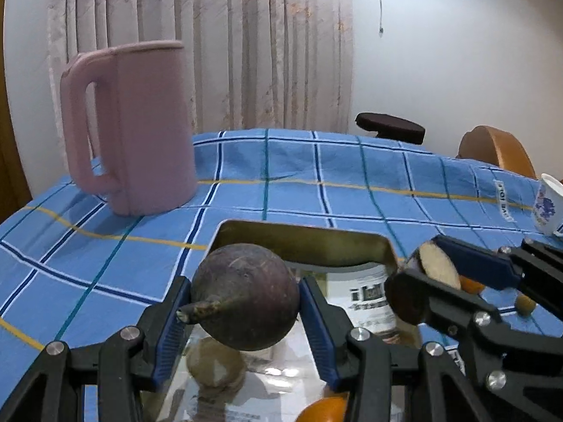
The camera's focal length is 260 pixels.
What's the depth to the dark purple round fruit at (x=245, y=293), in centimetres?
9.6 centimetres
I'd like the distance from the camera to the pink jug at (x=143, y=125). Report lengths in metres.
0.275 metres
